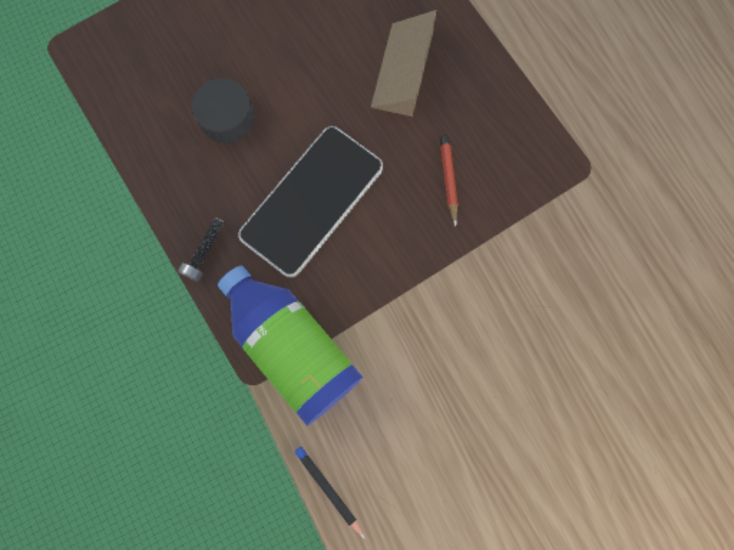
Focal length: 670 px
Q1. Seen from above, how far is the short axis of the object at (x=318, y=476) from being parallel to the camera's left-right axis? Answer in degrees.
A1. About 35 deg.

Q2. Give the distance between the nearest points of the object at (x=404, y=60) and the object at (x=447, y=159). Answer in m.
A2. About 0.038 m.

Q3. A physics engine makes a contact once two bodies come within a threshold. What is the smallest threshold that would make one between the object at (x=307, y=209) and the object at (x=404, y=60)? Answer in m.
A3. About 0.041 m.

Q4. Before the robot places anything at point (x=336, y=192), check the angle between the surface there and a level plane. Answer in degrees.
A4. About 0 deg.

